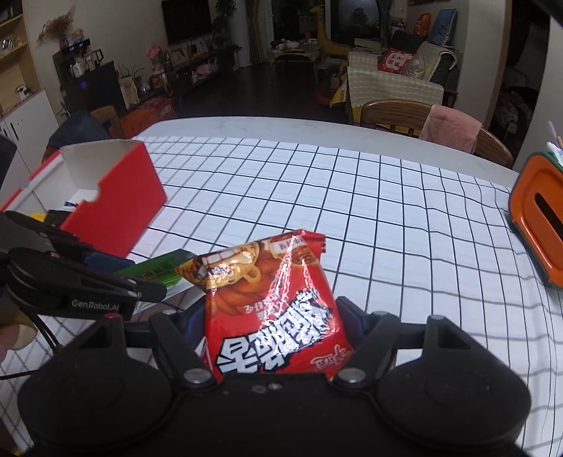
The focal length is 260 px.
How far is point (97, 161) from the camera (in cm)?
37.3
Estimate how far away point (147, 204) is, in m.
0.35
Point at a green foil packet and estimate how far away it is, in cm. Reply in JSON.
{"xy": [158, 268], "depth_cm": 23.2}
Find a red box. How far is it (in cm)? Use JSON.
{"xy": [116, 203], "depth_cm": 28.7}
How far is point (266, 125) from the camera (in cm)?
53.9
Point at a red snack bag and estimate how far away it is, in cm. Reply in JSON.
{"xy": [271, 302], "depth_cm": 12.7}
